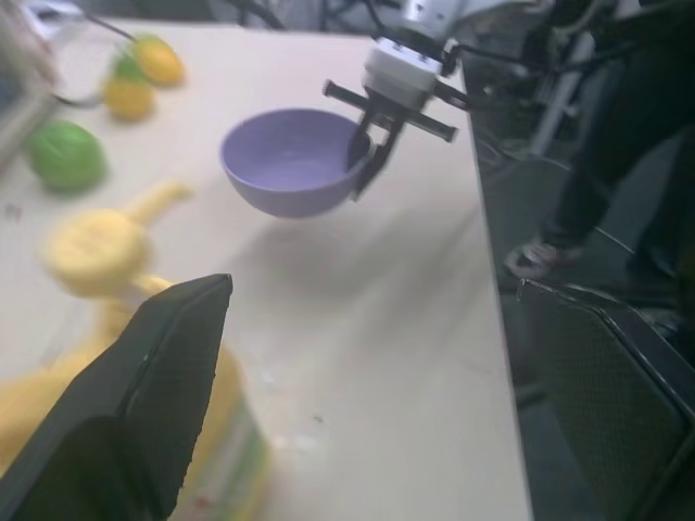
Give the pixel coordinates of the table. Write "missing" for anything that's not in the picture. (392, 326)
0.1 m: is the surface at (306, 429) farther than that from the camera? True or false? True
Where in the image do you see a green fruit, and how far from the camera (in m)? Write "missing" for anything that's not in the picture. (65, 156), 0.435 m
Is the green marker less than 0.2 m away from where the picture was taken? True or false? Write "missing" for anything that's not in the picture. missing
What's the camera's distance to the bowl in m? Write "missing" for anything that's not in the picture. 0.408
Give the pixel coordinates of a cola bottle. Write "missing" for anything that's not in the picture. missing
